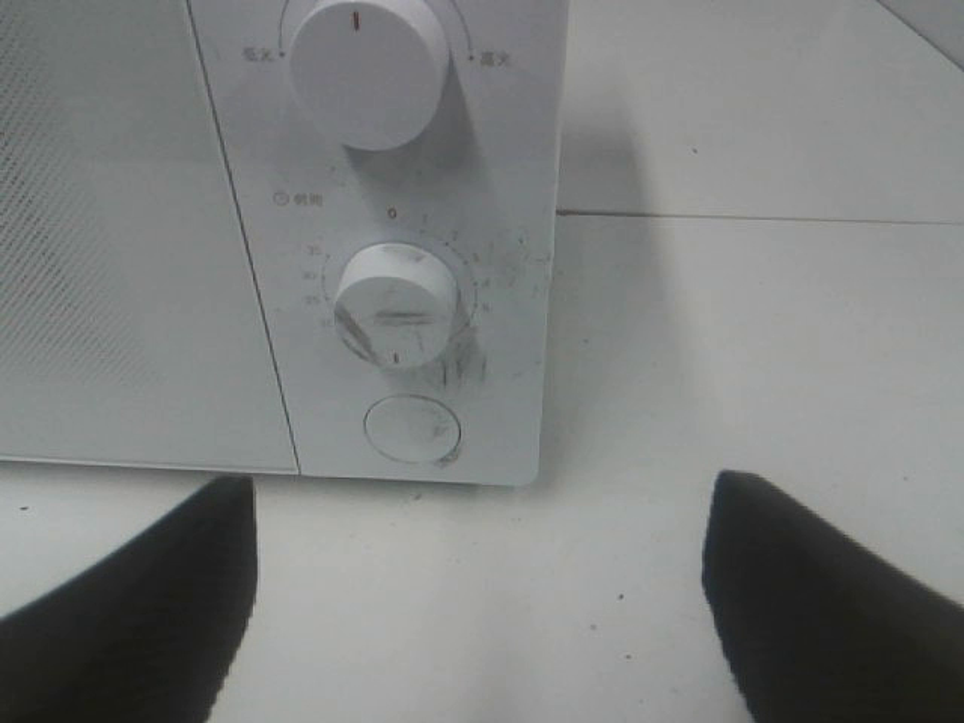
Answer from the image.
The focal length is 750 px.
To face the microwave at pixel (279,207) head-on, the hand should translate 5.7 cm left and 2.8 cm up.
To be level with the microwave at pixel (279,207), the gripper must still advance 11.9 cm.
